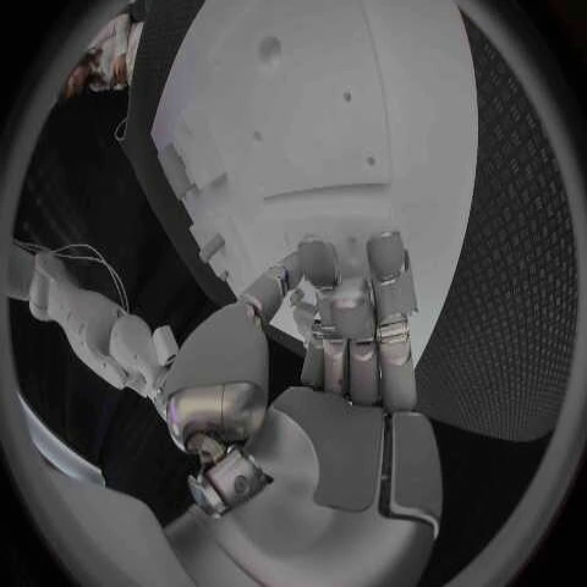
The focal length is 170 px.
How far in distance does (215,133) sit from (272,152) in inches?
2.90

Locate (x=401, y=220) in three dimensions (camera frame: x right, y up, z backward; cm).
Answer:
(6.8, 3.9, -9.2)

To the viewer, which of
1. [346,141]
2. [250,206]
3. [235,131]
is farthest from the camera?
[250,206]

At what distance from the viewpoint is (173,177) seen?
0.155m

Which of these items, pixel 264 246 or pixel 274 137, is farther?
pixel 264 246

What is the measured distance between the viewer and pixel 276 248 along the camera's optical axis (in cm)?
17.4

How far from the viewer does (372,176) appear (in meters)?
0.079

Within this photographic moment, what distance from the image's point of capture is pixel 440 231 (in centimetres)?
7.8

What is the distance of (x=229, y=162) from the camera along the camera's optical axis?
0.134 meters

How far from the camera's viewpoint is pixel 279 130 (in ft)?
0.295

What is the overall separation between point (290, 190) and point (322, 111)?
0.052 meters

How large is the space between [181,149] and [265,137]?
127 millimetres

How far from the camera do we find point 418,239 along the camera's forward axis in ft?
0.300

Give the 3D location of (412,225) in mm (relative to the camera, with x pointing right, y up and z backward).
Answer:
(75, 36, -89)

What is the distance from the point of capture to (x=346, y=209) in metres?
0.104

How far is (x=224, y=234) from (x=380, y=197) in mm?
191

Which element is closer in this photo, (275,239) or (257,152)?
(257,152)

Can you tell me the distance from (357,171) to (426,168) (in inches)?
1.57

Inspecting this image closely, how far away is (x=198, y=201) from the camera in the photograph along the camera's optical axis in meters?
0.211

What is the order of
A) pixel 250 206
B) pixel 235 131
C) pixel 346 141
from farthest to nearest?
1. pixel 250 206
2. pixel 235 131
3. pixel 346 141

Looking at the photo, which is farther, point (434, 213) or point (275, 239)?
point (275, 239)

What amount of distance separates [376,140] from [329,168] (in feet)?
0.104

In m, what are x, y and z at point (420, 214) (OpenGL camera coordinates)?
(0.076, 0.040, -0.082)
